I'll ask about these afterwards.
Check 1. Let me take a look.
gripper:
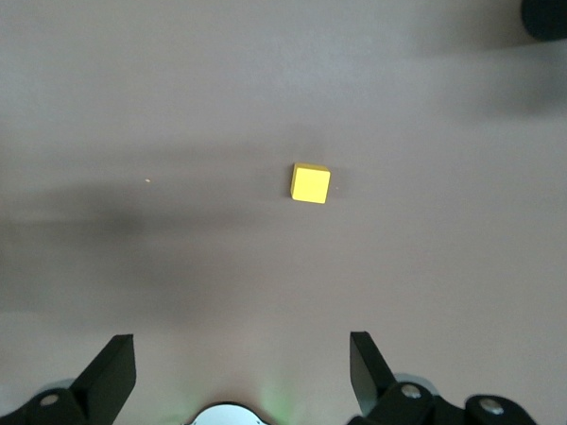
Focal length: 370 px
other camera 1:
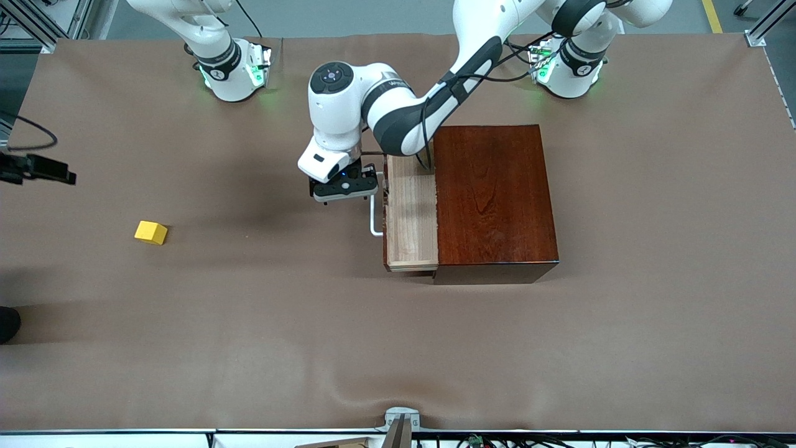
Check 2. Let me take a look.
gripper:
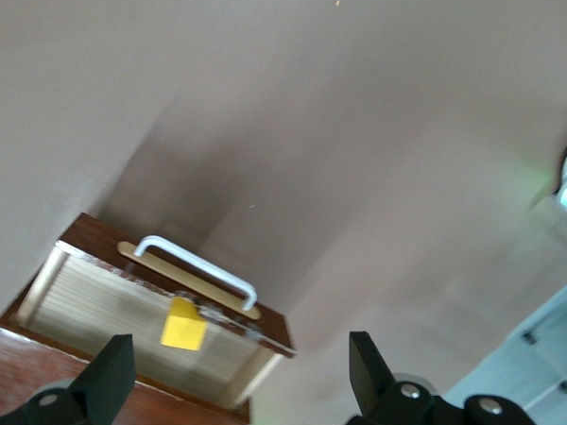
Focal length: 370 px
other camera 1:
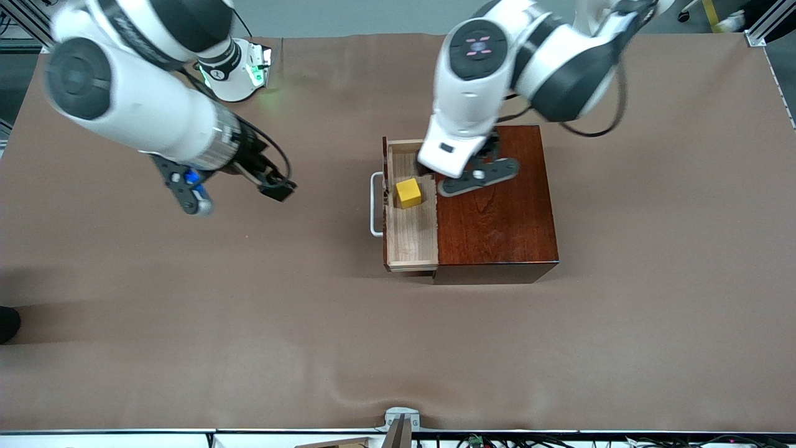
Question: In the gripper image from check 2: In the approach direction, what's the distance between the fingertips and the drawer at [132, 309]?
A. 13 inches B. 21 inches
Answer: A

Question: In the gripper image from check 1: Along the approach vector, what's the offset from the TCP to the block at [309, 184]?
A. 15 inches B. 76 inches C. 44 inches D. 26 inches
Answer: A

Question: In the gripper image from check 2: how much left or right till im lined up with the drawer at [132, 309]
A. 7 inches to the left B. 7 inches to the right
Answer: A

